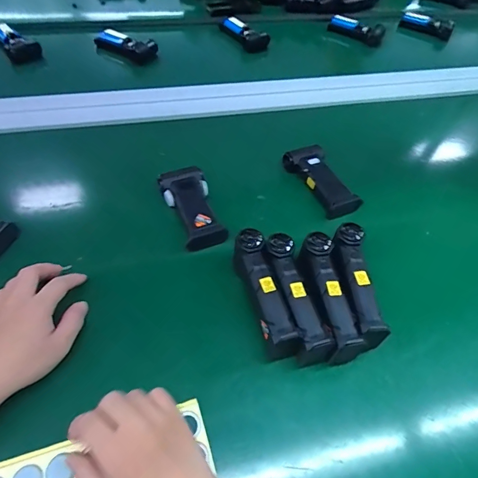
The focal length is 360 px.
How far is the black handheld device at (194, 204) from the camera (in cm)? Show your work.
Edge pixels: (176, 170), (209, 247)
Physical size: about 13.4 cm
Apparent size = sqrt((209 - 176)^2 + (247 - 170)^2) = 84 px
Distance from the camera = focal length * physical size / apparent size = 360 * 13.4 / 84 = 57.4 cm
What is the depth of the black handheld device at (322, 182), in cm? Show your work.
Edge pixels: (296, 149), (347, 214)
Physical size: about 14.6 cm
Apparent size = sqrt((347 - 296)^2 + (214 - 149)^2) = 83 px
Distance from the camera = focal length * physical size / apparent size = 360 * 14.6 / 83 = 63.3 cm
